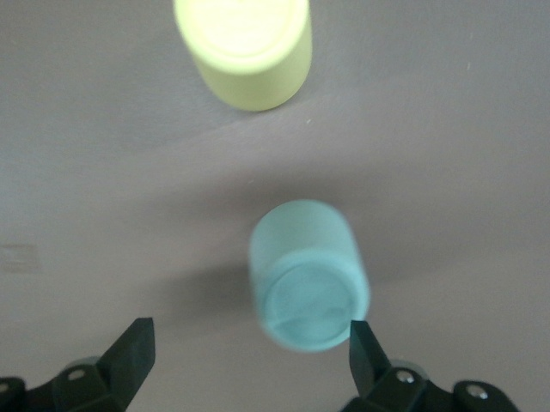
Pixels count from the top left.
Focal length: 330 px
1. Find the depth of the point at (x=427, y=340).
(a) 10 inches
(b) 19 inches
a
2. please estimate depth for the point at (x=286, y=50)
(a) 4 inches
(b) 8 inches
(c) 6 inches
c
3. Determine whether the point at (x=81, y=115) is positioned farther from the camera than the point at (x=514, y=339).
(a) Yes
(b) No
b
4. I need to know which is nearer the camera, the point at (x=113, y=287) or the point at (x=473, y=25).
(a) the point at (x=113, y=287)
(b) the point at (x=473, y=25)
b
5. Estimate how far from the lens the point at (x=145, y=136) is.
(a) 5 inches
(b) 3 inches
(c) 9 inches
c
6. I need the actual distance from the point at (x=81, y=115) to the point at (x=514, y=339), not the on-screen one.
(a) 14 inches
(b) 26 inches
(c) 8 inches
a
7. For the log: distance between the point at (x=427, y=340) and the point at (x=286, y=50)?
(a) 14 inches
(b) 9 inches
b
